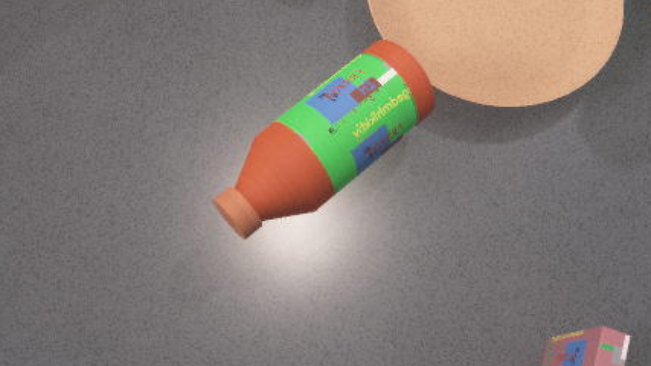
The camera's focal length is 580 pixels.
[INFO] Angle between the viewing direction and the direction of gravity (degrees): 21
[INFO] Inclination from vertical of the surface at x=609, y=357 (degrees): 90
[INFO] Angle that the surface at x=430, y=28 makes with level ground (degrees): 0
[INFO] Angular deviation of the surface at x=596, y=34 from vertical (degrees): 53
